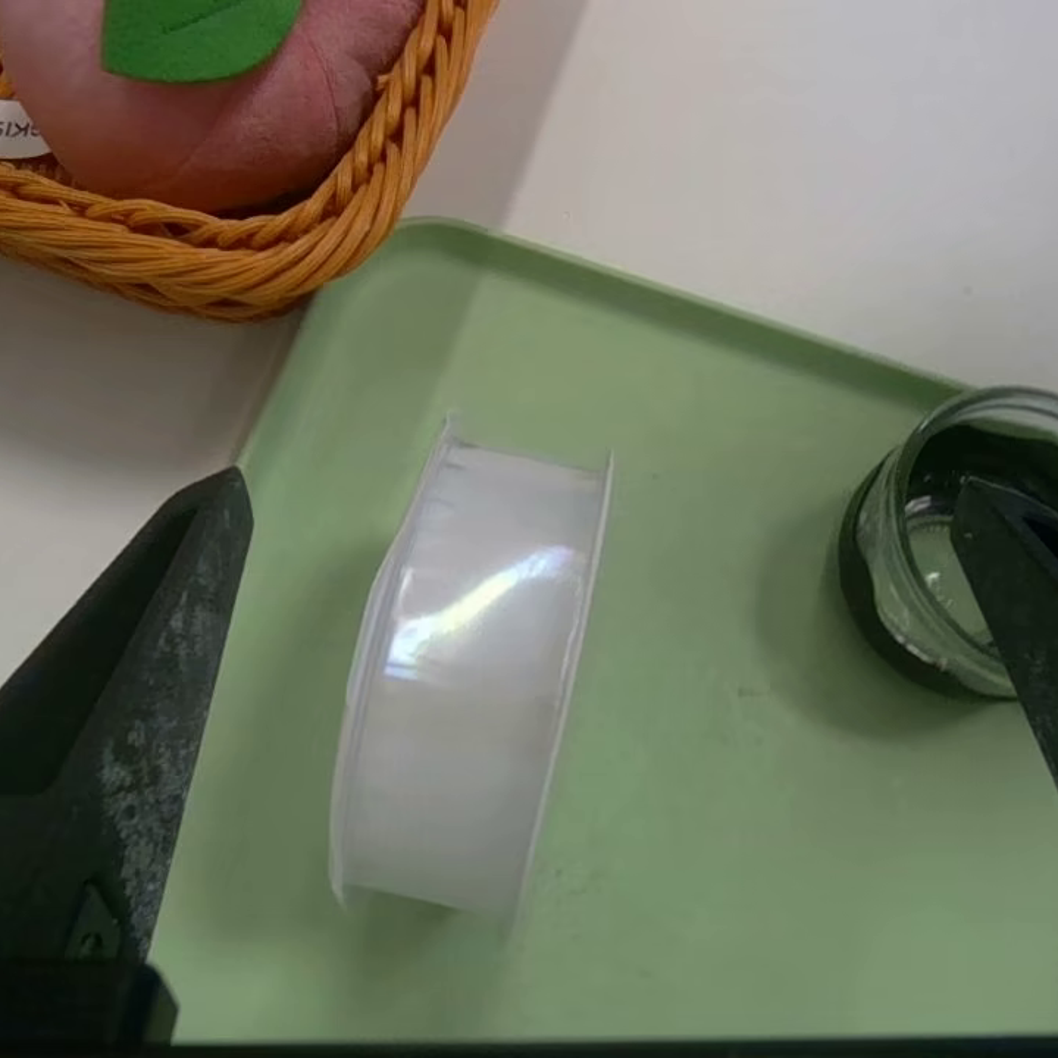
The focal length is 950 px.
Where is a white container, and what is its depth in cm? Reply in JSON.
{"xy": [472, 629], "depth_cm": 15.9}
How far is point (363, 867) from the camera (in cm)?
16.9
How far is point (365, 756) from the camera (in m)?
0.155
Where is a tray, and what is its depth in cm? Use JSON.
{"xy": [811, 872], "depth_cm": 24.7}
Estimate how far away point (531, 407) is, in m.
0.285
